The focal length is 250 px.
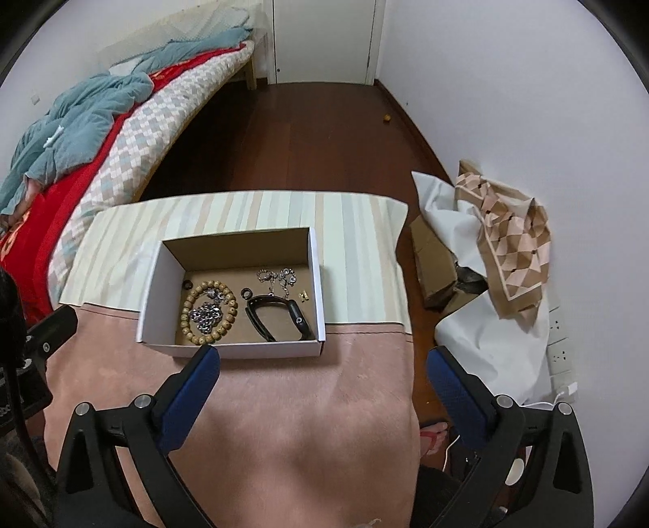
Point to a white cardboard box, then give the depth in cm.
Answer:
[154, 284], 22.5 cm

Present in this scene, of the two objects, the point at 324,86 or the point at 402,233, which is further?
the point at 324,86

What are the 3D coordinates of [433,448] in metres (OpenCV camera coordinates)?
(0.317, 0.490, 0.539)

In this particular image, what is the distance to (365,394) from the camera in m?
0.245

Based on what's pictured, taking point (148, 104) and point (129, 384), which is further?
point (148, 104)

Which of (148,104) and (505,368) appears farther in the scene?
(148,104)

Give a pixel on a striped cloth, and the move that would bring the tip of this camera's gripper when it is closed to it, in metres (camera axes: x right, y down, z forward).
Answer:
[357, 228], offset (0.049, -0.105, 0.220)

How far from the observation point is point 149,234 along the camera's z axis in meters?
0.329

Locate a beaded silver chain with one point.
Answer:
(280, 278)

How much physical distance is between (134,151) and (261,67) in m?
1.824

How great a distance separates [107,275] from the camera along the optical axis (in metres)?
0.288

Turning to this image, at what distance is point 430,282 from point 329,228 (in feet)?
1.524

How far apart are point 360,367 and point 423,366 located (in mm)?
528

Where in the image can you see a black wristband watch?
(280, 317)

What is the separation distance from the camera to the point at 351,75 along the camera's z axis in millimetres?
1677

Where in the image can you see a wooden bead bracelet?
(188,309)

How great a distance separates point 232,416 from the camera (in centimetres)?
22.6

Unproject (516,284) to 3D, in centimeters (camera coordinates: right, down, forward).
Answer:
(49.1, 2.1, 49.0)

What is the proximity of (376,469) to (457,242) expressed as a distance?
0.624 m

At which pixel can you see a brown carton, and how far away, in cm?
(434,260), 68.2 cm

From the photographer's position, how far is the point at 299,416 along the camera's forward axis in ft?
0.760

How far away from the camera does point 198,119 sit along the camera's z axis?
1.362 meters

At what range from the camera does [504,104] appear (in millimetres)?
515
